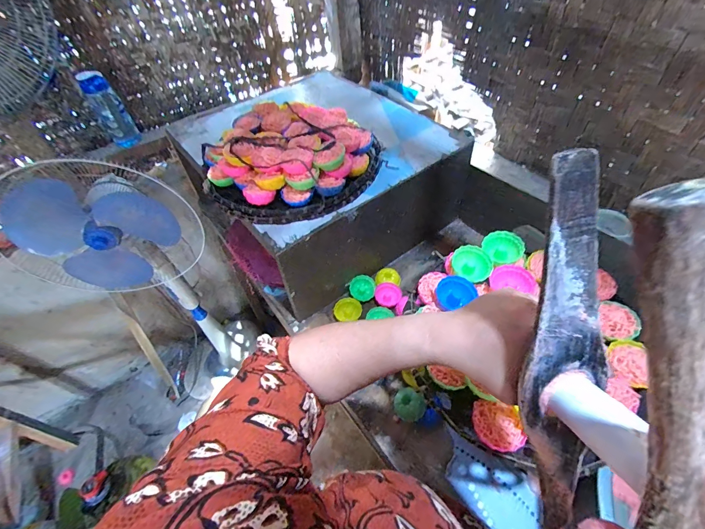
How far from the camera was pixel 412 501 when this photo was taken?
301 mm

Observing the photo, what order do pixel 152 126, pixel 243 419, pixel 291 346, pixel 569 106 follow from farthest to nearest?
pixel 152 126 > pixel 569 106 > pixel 291 346 > pixel 243 419

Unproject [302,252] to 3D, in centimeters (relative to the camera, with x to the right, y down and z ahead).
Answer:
(-9.4, -2.2, 65.0)

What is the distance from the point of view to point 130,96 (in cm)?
104.7

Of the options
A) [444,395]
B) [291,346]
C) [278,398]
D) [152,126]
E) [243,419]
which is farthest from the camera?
[152,126]

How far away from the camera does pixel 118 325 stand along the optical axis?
1288mm

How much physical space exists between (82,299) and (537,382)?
1.351m

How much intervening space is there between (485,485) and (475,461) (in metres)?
0.035

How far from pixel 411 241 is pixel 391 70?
2.292 feet

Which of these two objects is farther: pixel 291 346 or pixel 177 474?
pixel 291 346

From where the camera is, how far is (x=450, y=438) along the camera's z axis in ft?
1.971

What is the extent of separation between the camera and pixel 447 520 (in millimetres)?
301

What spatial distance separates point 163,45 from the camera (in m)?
1.014

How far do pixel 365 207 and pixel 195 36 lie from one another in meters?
0.849

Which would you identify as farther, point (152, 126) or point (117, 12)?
point (152, 126)

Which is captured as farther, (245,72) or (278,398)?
(245,72)

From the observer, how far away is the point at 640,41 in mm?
595

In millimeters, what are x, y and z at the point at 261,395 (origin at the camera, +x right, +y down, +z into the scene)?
(-77, 111, 293)

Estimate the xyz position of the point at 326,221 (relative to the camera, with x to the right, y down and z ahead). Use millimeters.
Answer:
(-48, -80, 643)

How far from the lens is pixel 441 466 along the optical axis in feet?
1.915

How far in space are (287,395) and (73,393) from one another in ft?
5.203

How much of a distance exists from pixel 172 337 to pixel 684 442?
1681 mm

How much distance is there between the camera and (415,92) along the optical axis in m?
1.206
